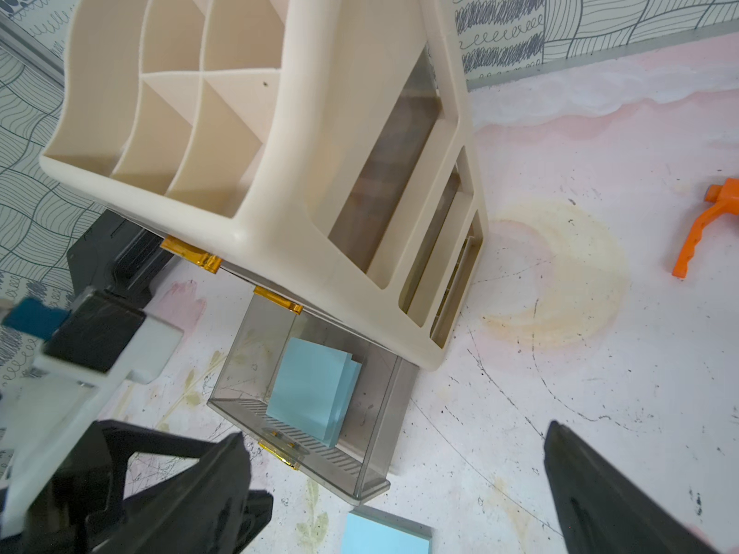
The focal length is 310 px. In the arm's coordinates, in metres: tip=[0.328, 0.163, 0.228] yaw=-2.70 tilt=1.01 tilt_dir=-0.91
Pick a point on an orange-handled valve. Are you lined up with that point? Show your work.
Orange-handled valve: pixel (729, 195)
Going straight down, the gripper lands at: (475, 453)
Gap right in the image ≈ 0.231 m
Gap up in the image ≈ 0.176 m
Image right, in the arm's axes = (cos(yaw), sin(yaw)) = (cos(-2.70), sin(-2.70)) = (-0.904, -0.427)
Image up, in the arm's axes = (-sin(yaw), cos(yaw)) = (0.427, -0.904)
Move = gap right × image right + gap up × image up = 0.231 × (-0.904, -0.427) + 0.176 × (0.427, -0.904) = (-0.134, -0.258) m
Target = tip + move = (0.328, 0.163) + (-0.134, -0.258) = (0.194, -0.095) m
Length of the move = √((-0.134)² + (-0.258)²) = 0.291 m
Lined up (within 0.02 m)? 0.291 ≥ 0.02, so no
